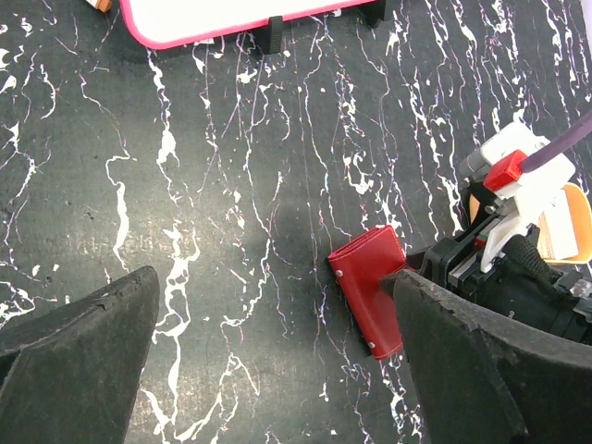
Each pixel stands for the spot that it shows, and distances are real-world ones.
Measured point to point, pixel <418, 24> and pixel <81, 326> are 51.2 centimeters apart.
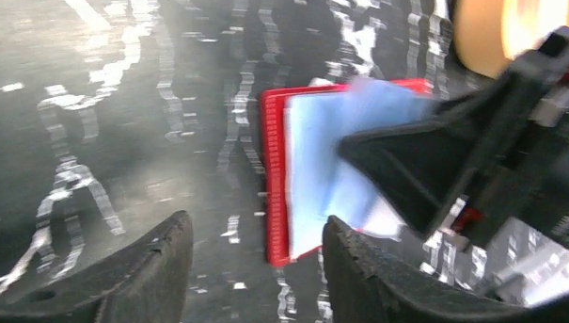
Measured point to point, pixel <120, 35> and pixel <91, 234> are 8.7 centimeters apart.
